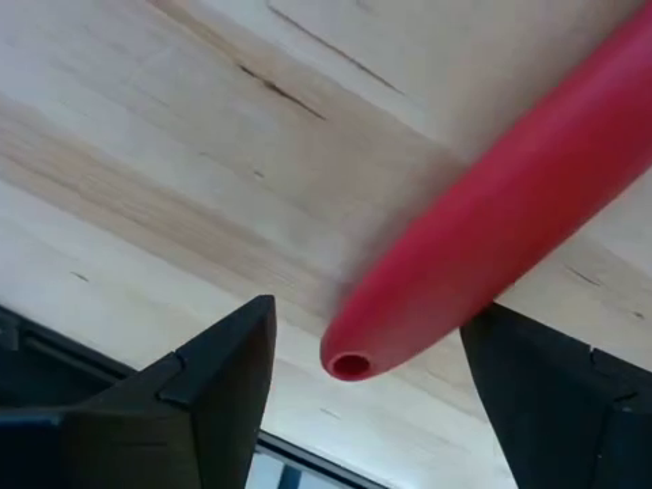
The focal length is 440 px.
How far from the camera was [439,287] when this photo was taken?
0.091m

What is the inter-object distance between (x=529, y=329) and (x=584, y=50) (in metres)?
0.051

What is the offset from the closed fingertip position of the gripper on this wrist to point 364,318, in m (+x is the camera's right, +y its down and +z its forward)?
(-0.005, -0.001, -0.007)

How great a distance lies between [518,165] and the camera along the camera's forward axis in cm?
7.6

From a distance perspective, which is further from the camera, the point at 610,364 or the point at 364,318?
the point at 364,318

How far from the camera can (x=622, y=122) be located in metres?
0.067

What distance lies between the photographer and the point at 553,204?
0.077 m

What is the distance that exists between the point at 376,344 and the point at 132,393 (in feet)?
0.190

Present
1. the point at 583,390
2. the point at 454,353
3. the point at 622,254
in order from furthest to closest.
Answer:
the point at 454,353
the point at 622,254
the point at 583,390

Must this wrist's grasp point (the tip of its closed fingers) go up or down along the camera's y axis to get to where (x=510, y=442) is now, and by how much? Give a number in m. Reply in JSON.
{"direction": "down", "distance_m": 0.021}

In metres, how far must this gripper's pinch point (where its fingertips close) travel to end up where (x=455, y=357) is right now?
0.036

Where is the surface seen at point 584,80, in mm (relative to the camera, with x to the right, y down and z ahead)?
(41, -26, 68)

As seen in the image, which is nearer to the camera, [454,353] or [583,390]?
[583,390]

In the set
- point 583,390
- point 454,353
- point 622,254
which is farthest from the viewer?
point 454,353

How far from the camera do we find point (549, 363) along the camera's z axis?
0.073 m

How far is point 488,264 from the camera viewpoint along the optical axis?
0.282ft

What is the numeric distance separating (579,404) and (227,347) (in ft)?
0.186

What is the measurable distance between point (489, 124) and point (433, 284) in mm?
33

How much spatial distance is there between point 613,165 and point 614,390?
0.036m

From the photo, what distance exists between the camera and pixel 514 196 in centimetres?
7.8

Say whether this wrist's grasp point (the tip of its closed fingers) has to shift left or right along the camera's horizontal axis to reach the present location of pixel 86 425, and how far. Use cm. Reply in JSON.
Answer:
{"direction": "left", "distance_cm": 3.3}

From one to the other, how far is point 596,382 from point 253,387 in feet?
0.191

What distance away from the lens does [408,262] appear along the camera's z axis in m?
0.092

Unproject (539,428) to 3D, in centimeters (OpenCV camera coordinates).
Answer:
(3.8, 3.2, 7.6)

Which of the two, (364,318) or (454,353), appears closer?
(364,318)

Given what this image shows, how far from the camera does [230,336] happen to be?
0.265ft

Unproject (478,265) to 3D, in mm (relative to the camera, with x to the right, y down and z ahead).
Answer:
(30, 4, 86)
